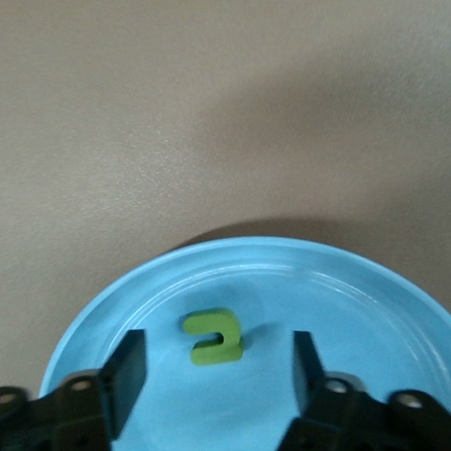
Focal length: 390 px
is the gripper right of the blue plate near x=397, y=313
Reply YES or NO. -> NO
